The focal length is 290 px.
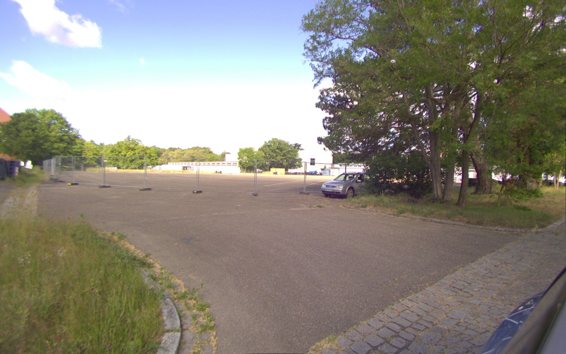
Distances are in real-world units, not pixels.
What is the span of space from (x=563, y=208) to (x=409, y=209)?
807 centimetres

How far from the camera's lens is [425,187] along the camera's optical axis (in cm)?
1380

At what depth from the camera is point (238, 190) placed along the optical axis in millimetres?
19219

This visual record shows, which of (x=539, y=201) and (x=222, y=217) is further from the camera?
(x=539, y=201)

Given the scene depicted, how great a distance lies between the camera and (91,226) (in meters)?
7.05

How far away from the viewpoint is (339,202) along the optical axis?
13.6m

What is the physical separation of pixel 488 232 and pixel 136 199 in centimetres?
1306

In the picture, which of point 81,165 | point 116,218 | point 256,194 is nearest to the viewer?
point 116,218

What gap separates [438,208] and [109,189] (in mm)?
17721

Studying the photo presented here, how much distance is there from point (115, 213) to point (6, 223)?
13.7ft

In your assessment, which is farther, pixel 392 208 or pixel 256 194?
pixel 256 194

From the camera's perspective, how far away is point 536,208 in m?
11.6

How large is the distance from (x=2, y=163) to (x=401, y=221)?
2917 centimetres

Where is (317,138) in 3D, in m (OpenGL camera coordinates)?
(2.76, 2.47, -21.17)

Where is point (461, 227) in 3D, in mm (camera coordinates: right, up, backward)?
(5297, -1498, -8514)

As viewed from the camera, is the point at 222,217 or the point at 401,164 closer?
the point at 222,217

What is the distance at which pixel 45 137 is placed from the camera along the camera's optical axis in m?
65.3

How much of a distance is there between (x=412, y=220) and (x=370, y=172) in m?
5.21

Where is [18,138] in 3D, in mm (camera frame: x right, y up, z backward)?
(-50820, 6563, -56956)

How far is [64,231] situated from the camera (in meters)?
5.17

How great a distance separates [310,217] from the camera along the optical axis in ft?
30.4

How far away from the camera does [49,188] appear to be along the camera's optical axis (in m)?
17.6

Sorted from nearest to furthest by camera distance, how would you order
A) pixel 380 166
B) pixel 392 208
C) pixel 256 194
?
1. pixel 392 208
2. pixel 380 166
3. pixel 256 194
